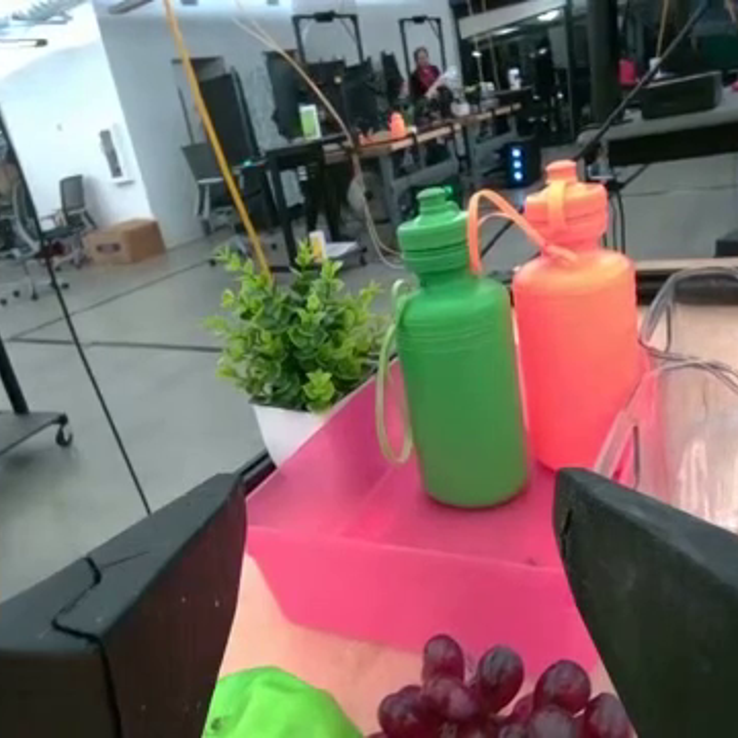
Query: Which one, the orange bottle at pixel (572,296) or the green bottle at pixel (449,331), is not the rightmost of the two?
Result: the green bottle
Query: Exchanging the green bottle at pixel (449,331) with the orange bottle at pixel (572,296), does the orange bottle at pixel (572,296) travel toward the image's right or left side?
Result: left
